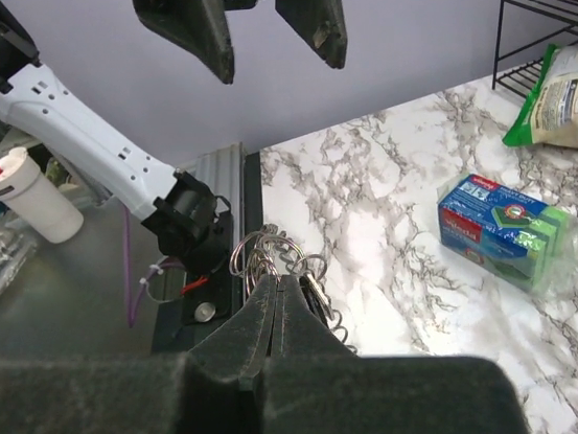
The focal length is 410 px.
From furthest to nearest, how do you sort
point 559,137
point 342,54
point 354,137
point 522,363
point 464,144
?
point 354,137 → point 464,144 → point 559,137 → point 522,363 → point 342,54

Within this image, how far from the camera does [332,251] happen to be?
1.823 ft

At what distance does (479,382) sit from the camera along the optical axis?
32mm

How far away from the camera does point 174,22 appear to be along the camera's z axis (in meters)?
0.18

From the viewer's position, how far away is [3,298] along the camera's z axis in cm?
71.7

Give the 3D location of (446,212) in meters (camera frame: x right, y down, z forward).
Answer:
(0.175, -0.005, 0.452)

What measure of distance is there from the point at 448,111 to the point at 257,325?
677 mm

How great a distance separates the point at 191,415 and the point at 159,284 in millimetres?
611

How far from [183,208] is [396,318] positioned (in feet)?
0.93

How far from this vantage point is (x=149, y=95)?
2.393ft

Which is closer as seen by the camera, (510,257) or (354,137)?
(510,257)

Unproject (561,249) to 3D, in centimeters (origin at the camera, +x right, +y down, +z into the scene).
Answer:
(27.8, 3.3, 40.8)

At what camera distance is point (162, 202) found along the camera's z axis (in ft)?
1.60

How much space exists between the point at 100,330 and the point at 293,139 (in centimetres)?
45.3

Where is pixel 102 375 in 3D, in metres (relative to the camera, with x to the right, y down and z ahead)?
(-0.015, 0.013, 0.033)

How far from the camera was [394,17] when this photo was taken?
0.67m

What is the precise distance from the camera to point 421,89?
2.474ft

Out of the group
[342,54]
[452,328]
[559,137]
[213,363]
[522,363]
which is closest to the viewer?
[213,363]

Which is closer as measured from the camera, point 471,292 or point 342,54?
point 342,54

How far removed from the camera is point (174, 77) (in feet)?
2.33

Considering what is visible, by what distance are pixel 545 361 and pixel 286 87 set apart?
569 mm

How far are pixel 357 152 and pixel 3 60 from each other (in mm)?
484

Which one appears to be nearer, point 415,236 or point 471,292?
point 471,292
